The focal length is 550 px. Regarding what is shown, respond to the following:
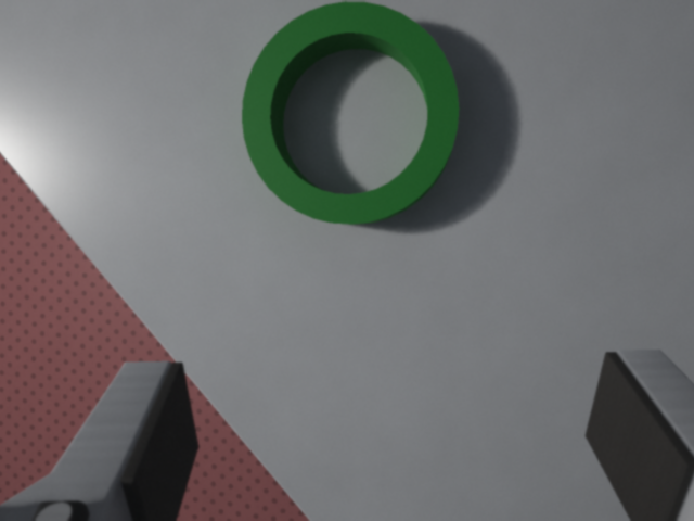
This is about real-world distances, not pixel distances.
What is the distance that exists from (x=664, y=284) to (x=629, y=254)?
2.2 centimetres

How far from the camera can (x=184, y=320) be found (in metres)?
0.305

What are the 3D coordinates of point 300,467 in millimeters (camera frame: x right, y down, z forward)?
(-25, 113, 299)

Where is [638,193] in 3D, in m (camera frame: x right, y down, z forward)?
(0.143, -0.033, 0.264)

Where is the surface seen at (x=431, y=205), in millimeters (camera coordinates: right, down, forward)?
(43, -28, 280)

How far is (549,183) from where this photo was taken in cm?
27.1

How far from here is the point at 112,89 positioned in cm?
30.3

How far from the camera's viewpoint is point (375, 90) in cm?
28.1

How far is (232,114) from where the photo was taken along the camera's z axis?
29.4cm

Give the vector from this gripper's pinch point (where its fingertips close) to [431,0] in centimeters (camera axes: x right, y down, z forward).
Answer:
(3.2, -16.1, 15.6)

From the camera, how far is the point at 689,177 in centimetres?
26.0

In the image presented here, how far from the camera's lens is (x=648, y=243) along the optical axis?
265 millimetres

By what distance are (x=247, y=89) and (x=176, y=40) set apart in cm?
6.3

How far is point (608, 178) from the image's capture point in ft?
0.873

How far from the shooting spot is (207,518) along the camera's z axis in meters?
1.322

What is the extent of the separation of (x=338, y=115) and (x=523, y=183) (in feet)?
0.331

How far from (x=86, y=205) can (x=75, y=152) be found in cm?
3.0

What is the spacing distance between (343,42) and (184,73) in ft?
0.293

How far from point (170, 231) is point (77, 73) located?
0.336ft
